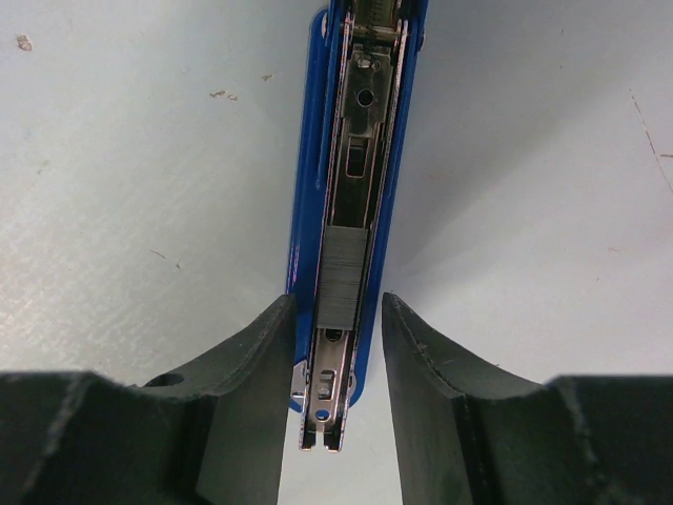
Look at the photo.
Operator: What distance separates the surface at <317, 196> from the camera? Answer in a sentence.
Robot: It's roughly 131 mm from the lens.
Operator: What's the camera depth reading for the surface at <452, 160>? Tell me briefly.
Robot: Looks like 144 mm.
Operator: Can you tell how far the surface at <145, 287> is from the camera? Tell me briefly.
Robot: Estimated at 156 mm.
